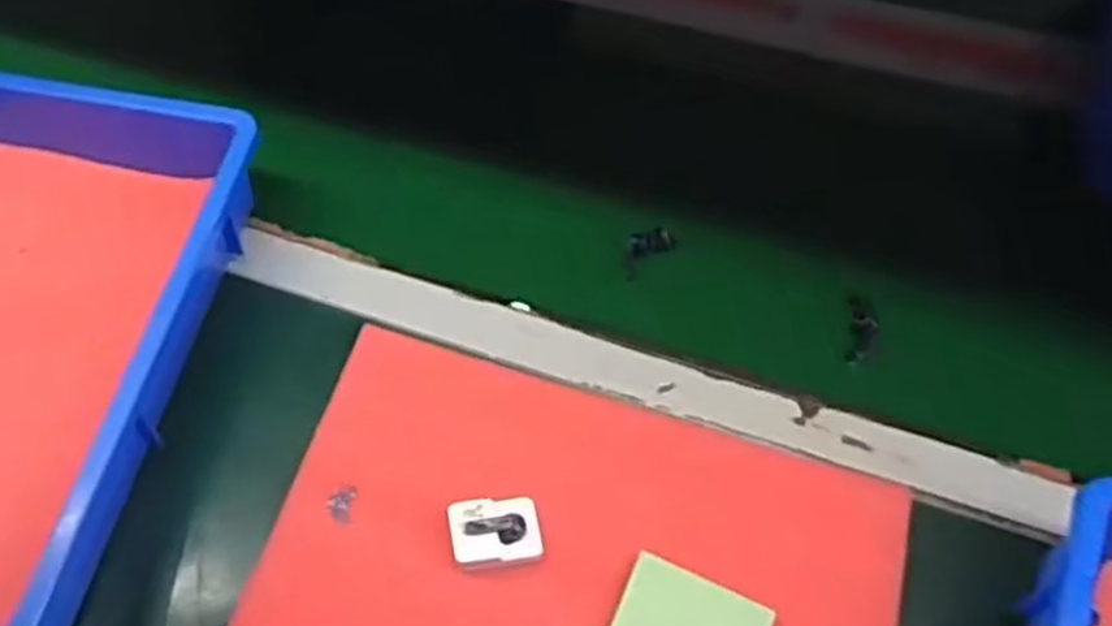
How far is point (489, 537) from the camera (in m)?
0.537
